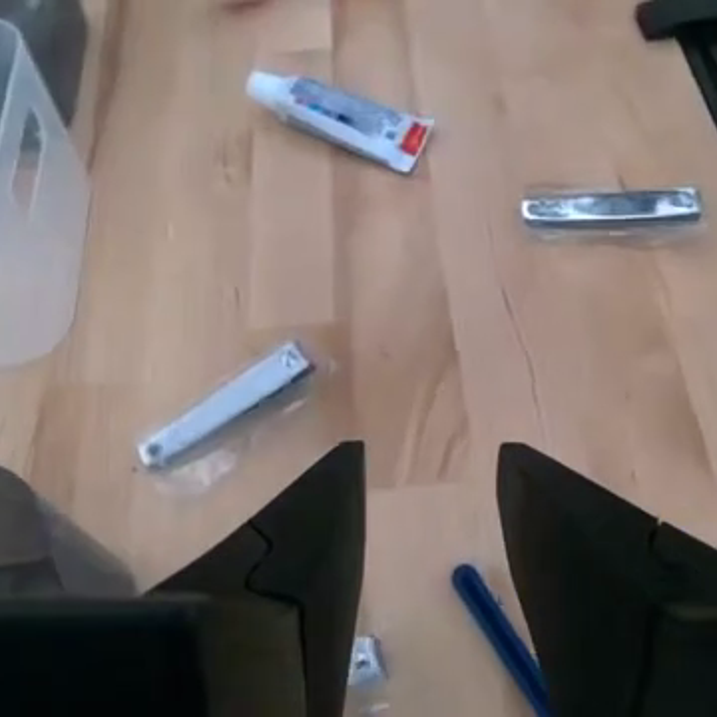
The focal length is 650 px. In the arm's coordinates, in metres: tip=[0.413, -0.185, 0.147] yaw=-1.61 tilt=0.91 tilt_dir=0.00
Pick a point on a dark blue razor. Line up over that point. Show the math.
Dark blue razor: at (500, 636)
Spot straight below the gripper: (428, 632)
Offset right in the image ~ 0.025 m
Offset up in the image ~ -0.003 m
Image right, in the arm's axes = (cos(yaw), sin(yaw)) = (cos(-1.61), sin(-1.61)) = (-0.039, -0.999)
Image up, in the arm's axes = (-sin(yaw), cos(yaw)) = (0.999, -0.039)
Move = offset right * image right + offset up * image up = 0.025 * (-0.039, -0.999) + (-0.003) * (0.999, -0.039) = (-0.004, -0.025) m
Goal = tip + move = (0.413, -0.185) + (-0.004, -0.025) = (0.409, -0.210) m
Distance to move = sqrt((-0.004)**2 + (-0.025)**2) = 0.025 m
Lined up already (within 0.02 m)? 0.025 >= 0.02, so no
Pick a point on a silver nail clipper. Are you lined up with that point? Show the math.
Silver nail clipper: at (226, 405)
Spot straight below the gripper: (428, 632)
Offset right in the image ~ -0.081 m
Offset up in the image ~ 0.088 m
Image right, in the arm's axes = (cos(yaw), sin(yaw)) = (cos(-1.61), sin(-1.61)) = (-0.039, -0.999)
Image up, in the arm's axes = (-sin(yaw), cos(yaw)) = (0.999, -0.039)
Move = offset right * image right + offset up * image up = -0.081 * (-0.039, -0.999) + 0.088 * (0.999, -0.039) = (0.091, 0.077) m
Goal = tip + move = (0.413, -0.185) + (0.091, 0.077) = (0.504, -0.108) m
Distance to move = sqrt(0.091**2 + 0.077**2) = 0.119 m
Lined up (within 0.02 m)? 0.119 >= 0.02, so no
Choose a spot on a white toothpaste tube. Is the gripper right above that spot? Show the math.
White toothpaste tube: at (341, 116)
Spot straight below the gripper: (428, 632)
Offset right in the image ~ -0.035 m
Offset up in the image ~ 0.249 m
Image right, in the arm's axes = (cos(yaw), sin(yaw)) = (cos(-1.61), sin(-1.61)) = (-0.039, -0.999)
Image up, in the arm's axes = (-sin(yaw), cos(yaw)) = (0.999, -0.039)
Move = offset right * image right + offset up * image up = -0.035 * (-0.039, -0.999) + 0.249 * (0.999, -0.039) = (0.250, 0.025) m
Goal = tip + move = (0.413, -0.185) + (0.250, 0.025) = (0.663, -0.160) m
Distance to move = sqrt(0.250**2 + 0.025**2) = 0.251 m
Lined up (within 0.02 m)? 0.251 >= 0.02, so no
